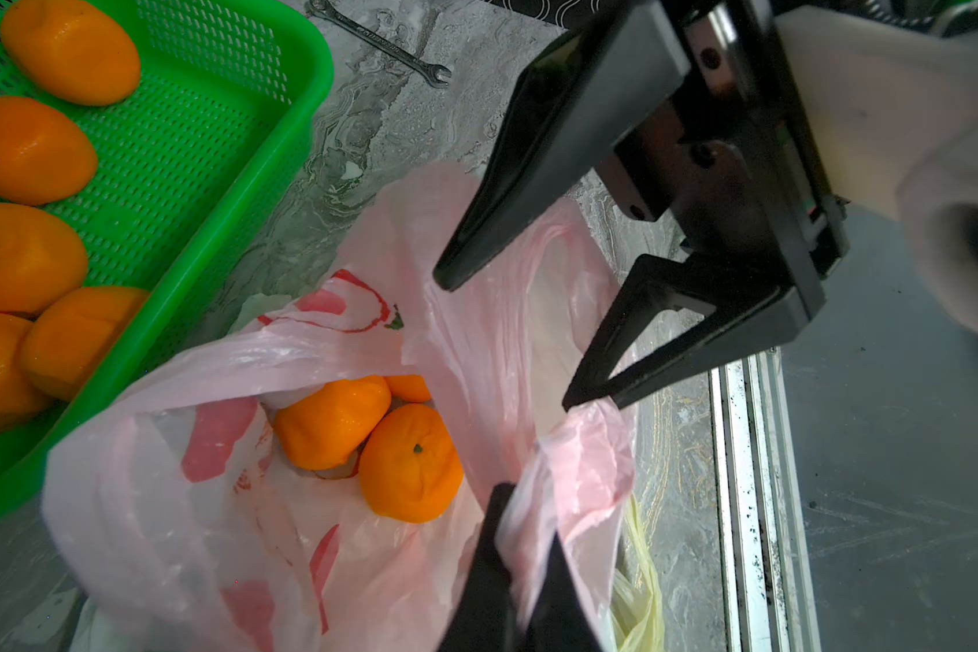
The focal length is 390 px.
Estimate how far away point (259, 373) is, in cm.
17.1
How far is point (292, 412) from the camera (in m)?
0.260
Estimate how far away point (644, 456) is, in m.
0.362
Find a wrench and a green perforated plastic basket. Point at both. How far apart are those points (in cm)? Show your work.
Wrench: pixel (436, 73), depth ≈ 45.4 cm
Green perforated plastic basket: pixel (204, 143), depth ≈ 36.2 cm
Difference across the image ≈ 22.3 cm
Depth difference = 45.4 - 36.2 = 9.2 cm
Distance = sqrt(difference across the image^2 + depth difference^2) = sqrt(22.3^2 + 9.2^2) = 24.1 cm
